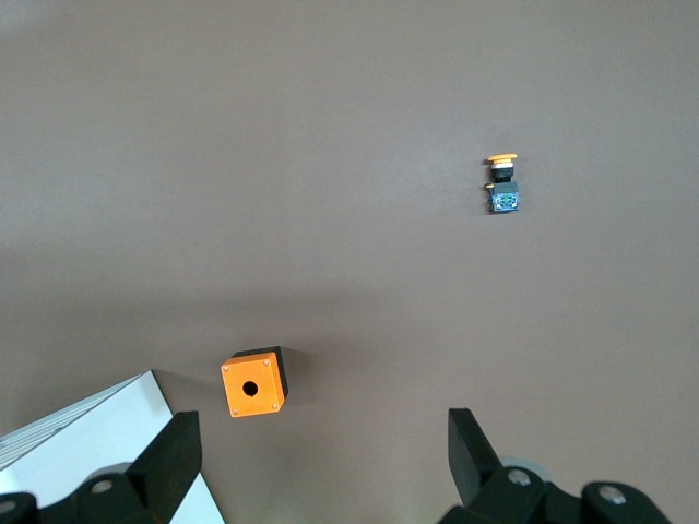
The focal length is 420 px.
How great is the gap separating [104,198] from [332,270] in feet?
1.20

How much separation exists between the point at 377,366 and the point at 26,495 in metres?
0.56

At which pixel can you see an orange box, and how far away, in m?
(255,382), 0.587 m

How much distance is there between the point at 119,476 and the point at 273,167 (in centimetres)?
55.0

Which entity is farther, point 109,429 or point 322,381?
point 322,381

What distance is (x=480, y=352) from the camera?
625 mm

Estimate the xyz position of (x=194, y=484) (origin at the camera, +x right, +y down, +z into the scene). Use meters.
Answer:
(-0.242, 0.341, 0.647)

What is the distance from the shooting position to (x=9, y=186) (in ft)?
2.13

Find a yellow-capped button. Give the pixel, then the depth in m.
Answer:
[502, 183], 0.572 m

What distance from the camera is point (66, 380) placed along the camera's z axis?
67.5 centimetres

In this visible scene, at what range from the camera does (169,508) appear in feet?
0.40

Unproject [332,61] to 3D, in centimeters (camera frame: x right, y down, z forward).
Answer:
(-2.8, -28.7, 59.8)

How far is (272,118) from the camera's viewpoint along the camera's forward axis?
0.61 metres

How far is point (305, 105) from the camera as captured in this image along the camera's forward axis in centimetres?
60.7

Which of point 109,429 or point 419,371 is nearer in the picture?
point 109,429

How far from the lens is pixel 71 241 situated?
2.139 ft

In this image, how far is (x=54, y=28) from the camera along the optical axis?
2.037 ft

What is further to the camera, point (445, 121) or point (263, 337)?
point (263, 337)

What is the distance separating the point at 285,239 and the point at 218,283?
0.12 metres
